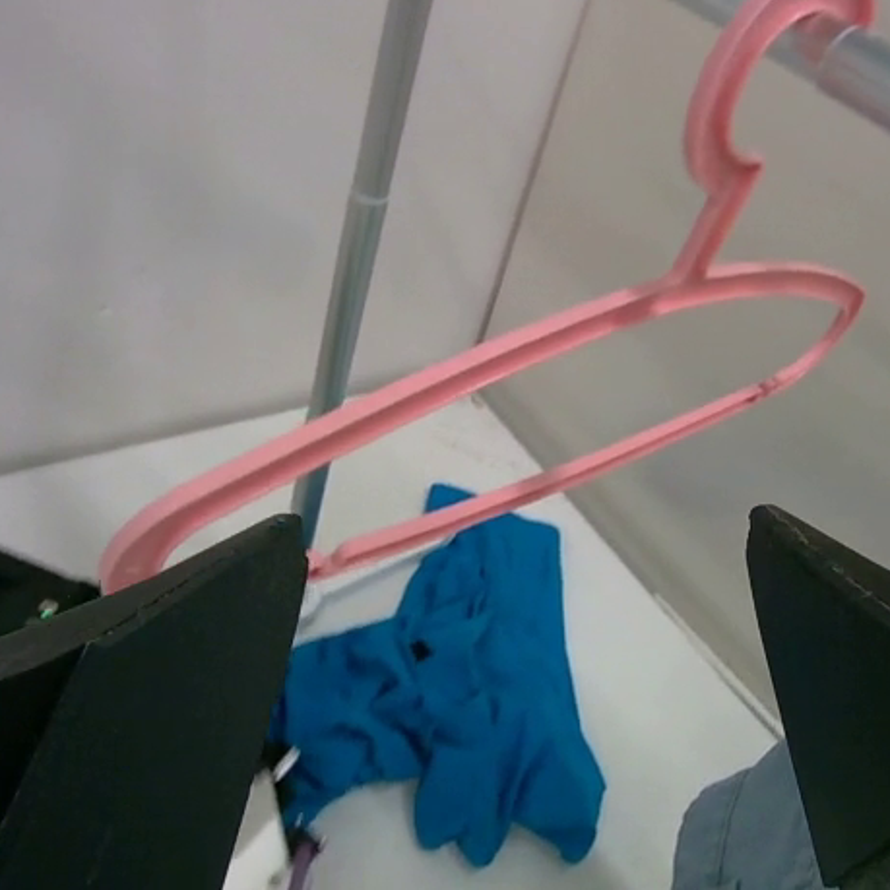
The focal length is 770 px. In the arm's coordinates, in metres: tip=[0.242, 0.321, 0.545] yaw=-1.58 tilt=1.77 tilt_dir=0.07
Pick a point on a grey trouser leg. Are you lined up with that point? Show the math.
Grey trouser leg: pixel (753, 842)
Going straight down, the gripper lands: below the image
Gap right in the image ≈ 0.174 m
Gap up in the image ≈ 0.052 m
Image right, in the arm's axes = (cos(yaw), sin(yaw)) = (cos(-1.58), sin(-1.58)) = (-0.009, -1.000)
Image up, in the arm's axes = (-sin(yaw), cos(yaw)) = (1.000, -0.009)
Move = gap right * image right + gap up * image up = 0.174 * (-0.009, -1.000) + 0.052 * (1.000, -0.009) = (0.050, -0.174) m
Target = tip + move = (0.242, 0.321) + (0.050, -0.174) = (0.292, 0.147) m
Distance to move = sqrt(0.050^2 + (-0.174)^2) = 0.181 m
Lined up (within 0.02 m)? 0.181 >= 0.02, so no
